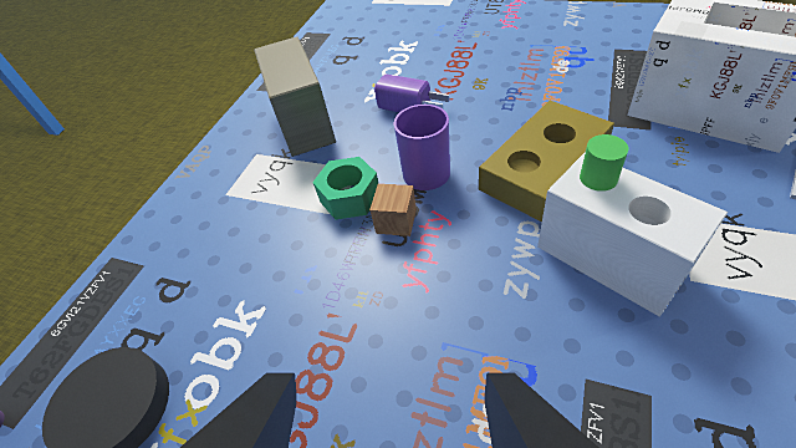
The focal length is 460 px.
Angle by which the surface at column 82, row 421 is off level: 0°
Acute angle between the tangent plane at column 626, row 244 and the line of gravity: 0°
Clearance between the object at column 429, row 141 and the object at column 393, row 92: 4.4 centimeters
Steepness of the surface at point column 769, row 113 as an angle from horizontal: 90°
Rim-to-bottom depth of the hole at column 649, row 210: 1.5 centimeters
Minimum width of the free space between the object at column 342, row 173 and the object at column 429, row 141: 1.9 centimeters
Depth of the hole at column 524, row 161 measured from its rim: 0.8 centimeters
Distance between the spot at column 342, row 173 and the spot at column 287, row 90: 7.1 centimeters
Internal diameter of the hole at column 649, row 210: 1.9 centimeters
